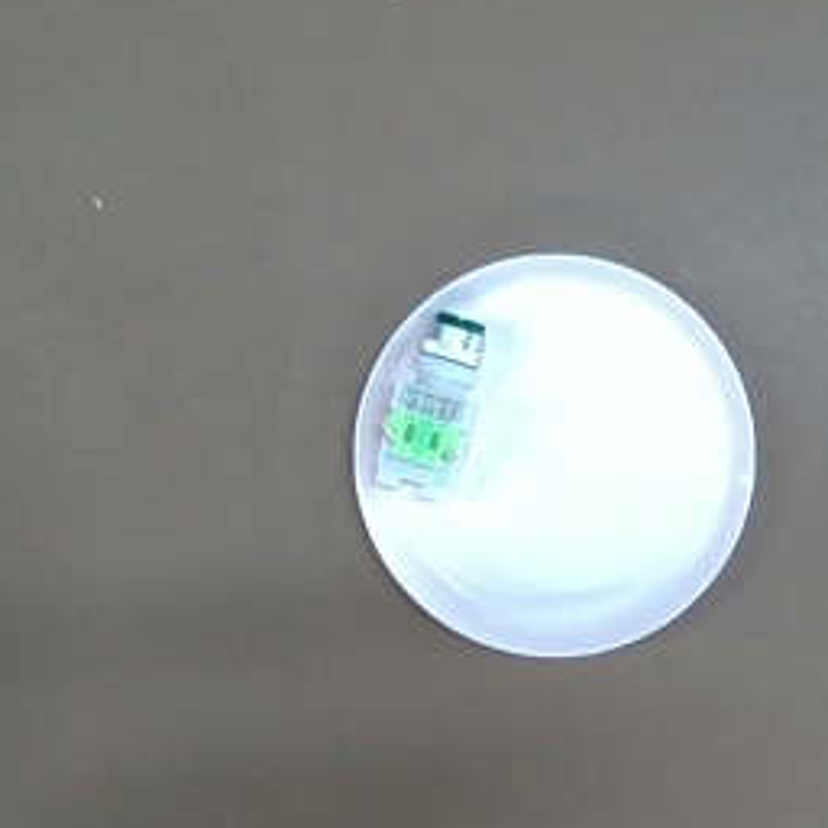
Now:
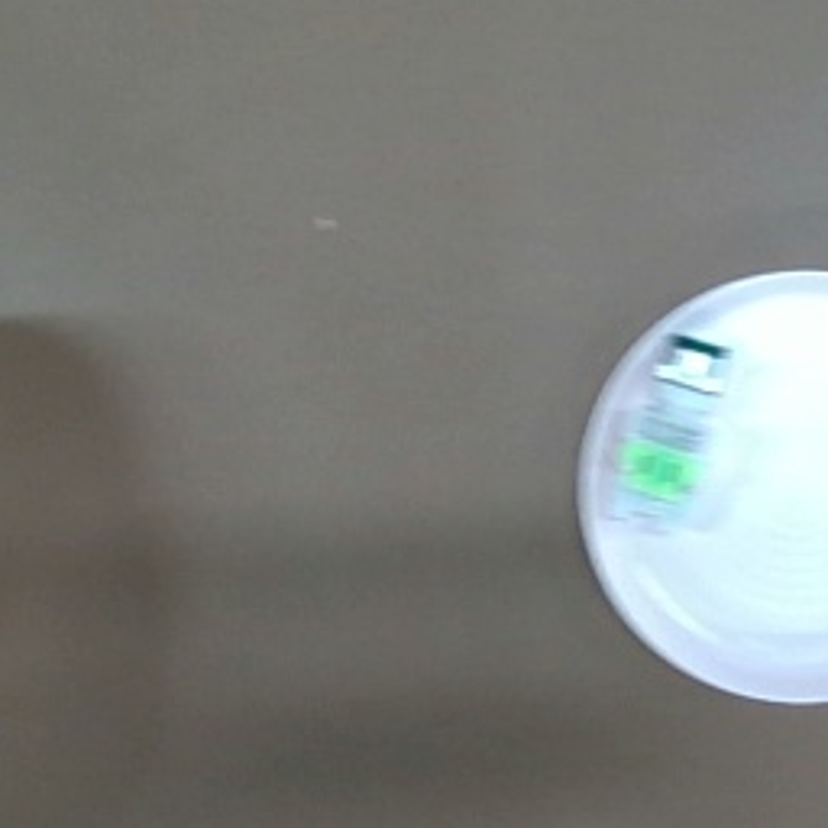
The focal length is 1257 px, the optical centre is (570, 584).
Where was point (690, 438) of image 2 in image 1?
[451, 408]
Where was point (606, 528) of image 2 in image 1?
[376, 496]
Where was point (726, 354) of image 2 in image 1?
[483, 329]
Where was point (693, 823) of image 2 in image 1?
[466, 776]
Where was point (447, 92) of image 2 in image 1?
[216, 79]
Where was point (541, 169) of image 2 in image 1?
[308, 155]
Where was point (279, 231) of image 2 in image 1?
[49, 209]
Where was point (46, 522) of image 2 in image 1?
out of view
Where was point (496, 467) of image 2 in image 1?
[269, 439]
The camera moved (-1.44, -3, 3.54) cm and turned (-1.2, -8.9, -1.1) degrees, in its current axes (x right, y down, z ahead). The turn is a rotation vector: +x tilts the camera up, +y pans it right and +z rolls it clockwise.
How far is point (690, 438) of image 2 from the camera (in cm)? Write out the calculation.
Same point in image 1: (451, 408)
Lens distortion: small
Corrected for the turn = (451, 408) rotated by (1.2, 8.9, 1.1) degrees = (650, 381)
Disparity in y = 381 - 438 = -57 px
Pixels from centre = 381 - 584 = -203 px
Depth = (focal length · move down - pixels from centre · move ahead) / disparity = (1257 · (-3) - (-203) · 3.54) / (-57) = (-3771 - (-718.62)) / (-57) = -3052.38 / (-57) = 53.6 cm
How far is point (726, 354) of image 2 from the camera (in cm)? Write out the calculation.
Same point in image 1: (483, 329)
Lens distortion: small
Corrected for the turn = (483, 329) rotated by (1.2, 8.9, 1.1) degrees = (684, 301)
Disparity in y = 301 - 354 = -53 px
Pixels from centre = 301 - 584 = -283 px
Depth = (focal length · move down - pixels from centre · move ahead) / disparity = (1257 · (-3) - (-283) · 3.54) / (-53) = (-3771 - (-1001.82)) / (-53) = -2769.18 / (-53) = 52.2 cm
